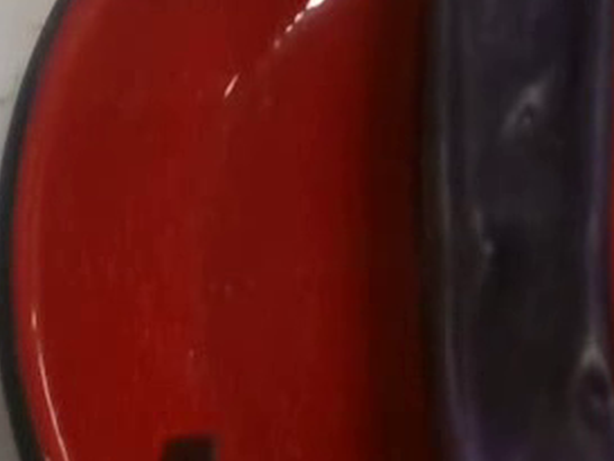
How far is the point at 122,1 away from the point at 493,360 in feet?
0.310

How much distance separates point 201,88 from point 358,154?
1.30 inches

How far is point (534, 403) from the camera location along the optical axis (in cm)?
21.2

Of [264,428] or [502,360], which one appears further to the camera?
[264,428]

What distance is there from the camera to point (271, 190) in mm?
259

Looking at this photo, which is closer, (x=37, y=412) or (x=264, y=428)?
(x=37, y=412)

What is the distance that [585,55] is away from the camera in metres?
0.238

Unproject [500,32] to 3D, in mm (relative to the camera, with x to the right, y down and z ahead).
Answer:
(34, -35, 239)

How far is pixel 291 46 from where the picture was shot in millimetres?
272

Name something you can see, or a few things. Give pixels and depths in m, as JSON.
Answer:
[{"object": "purple eggplant", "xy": [529, 255], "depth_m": 0.224}]

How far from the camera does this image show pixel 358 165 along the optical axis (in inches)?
10.32

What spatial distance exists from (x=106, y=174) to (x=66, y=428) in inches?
2.05

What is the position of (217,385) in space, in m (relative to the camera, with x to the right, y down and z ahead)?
(-0.016, 0.028, 0.241)

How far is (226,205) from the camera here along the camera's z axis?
25.6cm

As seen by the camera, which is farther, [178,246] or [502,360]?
[178,246]

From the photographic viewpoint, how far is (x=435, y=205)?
0.762 ft

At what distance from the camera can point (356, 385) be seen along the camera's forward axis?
0.243 m

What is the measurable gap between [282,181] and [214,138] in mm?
15
